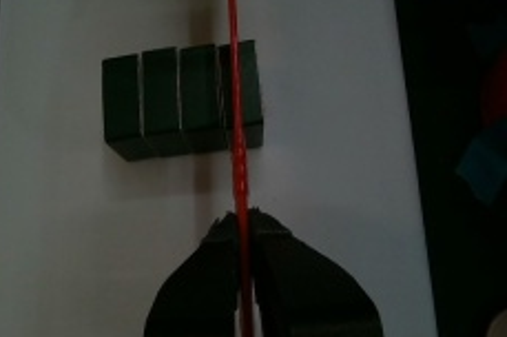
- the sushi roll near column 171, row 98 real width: 2.0 cm
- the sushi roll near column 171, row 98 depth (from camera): 18.6 cm
